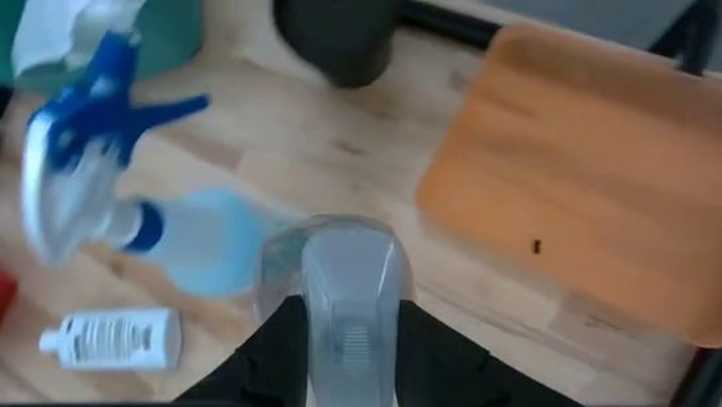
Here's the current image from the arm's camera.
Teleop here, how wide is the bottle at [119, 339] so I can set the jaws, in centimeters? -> I'd put it at 7 centimeters.
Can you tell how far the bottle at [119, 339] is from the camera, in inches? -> The depth is 19 inches.
